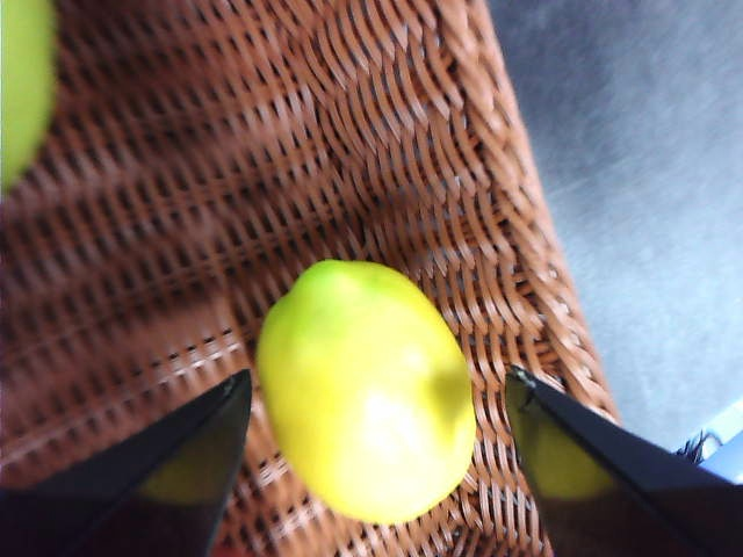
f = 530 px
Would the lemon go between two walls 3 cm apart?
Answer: Nope.
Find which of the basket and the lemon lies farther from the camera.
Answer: The basket.
